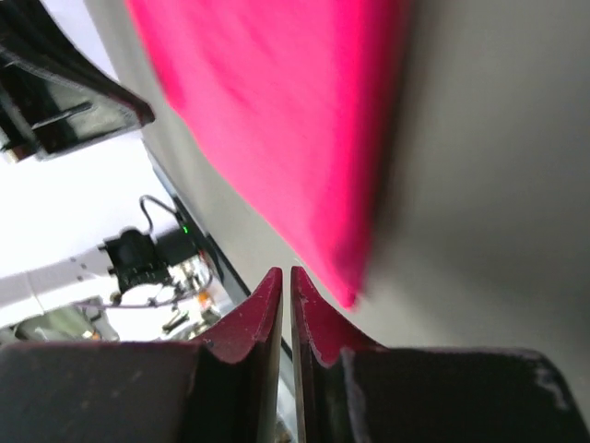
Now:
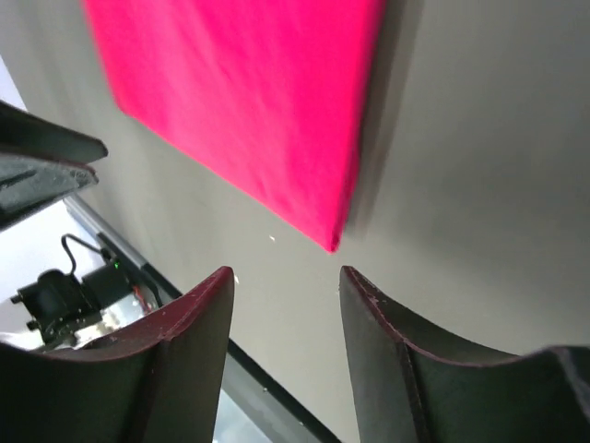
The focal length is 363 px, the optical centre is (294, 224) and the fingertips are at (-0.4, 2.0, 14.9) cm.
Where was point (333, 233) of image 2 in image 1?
[349, 291]
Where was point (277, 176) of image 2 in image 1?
[296, 226]
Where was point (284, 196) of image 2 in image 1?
[304, 244]
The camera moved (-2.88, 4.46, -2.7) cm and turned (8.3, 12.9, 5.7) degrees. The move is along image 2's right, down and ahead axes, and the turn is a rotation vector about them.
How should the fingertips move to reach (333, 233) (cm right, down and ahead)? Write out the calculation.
Same point in image 1: (349, 291)
Lens distortion: small
With the camera's turn undone = (349, 291) rotated by (-8.3, -12.9, -5.7) degrees = (277, 344)
Disparity in y = 344 - 233 = 111 px
Pixels from centre = 344 - 224 = 120 px
Depth = (focal length * move down - pixels from centre * move ahead) / disparity = (363 * 4.46 - 120 * (-2.7)) / 111 = (1618.98 - (-324)) / 111 = 1942.98 / 111 = 17.5 cm
Right of the camera = (x - centre x) * depth / focal length = (333 - 294) * 17.5 / 363 = 1.9 cm
Down from the camera = (y - centre y) * depth / focal length = (233 - 224) * 17.5 / 363 = 0.4 cm
Offset = (right, down, depth) - fingertips = (1.9, 0.4, 17.5) - (-0.4, 2.0, 14.9) = (2.3, -1.6, 2.6) cm
Between the fingers? no
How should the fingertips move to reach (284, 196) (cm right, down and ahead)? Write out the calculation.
Same point in image 1: (304, 244)
Lens distortion: small
With the camera's turn undone = (304, 244) rotated by (-8.3, -12.9, -5.7) degrees = (225, 302)
Disparity in y = 302 - 196 = 106 px
Pixels from centre = 302 - 224 = 78 px
Depth = (focal length * move down - pixels from centre * move ahead) / disparity = (363 * 4.46 - 78 * (-2.7)) / 106 = (1618.98 - (-210.6)) / 106 = 1829.58 / 106 = 17.3 cm
Right of the camera = (x - centre x) * depth / focal length = (284 - 294) * 17.3 / 363 = -0.5 cm
Down from the camera = (y - centre y) * depth / focal length = (196 - 224) * 17.3 / 363 = -1.3 cm
Offset = (right, down, depth) - fingertips = (-0.5, -1.3, 17.3) - (-0.4, 2.0, 14.9) = (-0.1, -3.3, 2.4) cm
Between the fingers? no
